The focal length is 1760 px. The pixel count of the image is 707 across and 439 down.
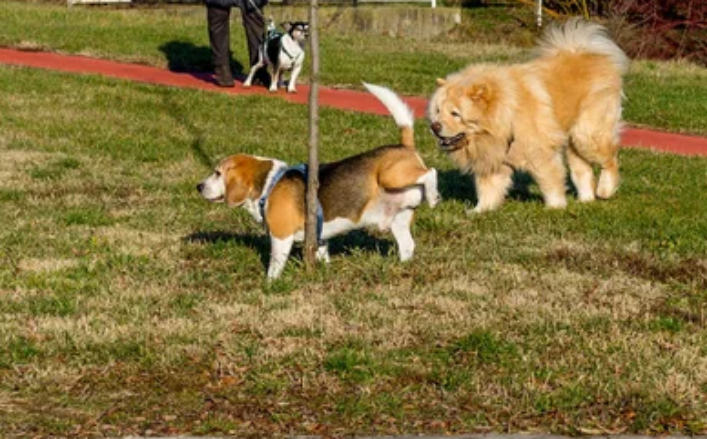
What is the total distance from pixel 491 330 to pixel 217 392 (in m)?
1.69

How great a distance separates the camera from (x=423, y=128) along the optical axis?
56.2ft

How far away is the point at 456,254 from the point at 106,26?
51.9 feet

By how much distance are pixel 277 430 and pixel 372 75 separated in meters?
14.3

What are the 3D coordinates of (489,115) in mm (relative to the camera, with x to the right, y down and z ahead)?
(942, -720, 12156)

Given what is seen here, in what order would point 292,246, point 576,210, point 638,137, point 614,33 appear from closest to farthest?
point 292,246 → point 576,210 → point 638,137 → point 614,33

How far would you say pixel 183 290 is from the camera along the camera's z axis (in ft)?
32.6

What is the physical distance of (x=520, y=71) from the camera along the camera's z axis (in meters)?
12.6

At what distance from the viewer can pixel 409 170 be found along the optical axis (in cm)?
985

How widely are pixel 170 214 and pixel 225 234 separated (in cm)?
101

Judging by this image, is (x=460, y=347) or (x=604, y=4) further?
(x=604, y=4)

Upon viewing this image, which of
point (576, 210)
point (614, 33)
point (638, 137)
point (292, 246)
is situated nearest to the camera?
point (292, 246)

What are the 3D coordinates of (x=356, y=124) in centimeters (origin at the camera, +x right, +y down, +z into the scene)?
(3, -92, 1711)

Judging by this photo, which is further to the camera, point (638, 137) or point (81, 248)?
point (638, 137)

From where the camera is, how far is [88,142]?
53.6ft

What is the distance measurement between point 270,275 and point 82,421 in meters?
2.76

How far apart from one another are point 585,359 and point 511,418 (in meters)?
1.00

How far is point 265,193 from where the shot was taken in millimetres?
10014

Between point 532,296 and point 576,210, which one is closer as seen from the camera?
point 532,296

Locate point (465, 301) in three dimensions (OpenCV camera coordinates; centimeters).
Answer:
(61, 45, 955)

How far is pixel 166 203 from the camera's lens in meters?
13.1

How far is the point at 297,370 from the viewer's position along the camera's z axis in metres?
8.16

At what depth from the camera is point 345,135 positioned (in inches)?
646
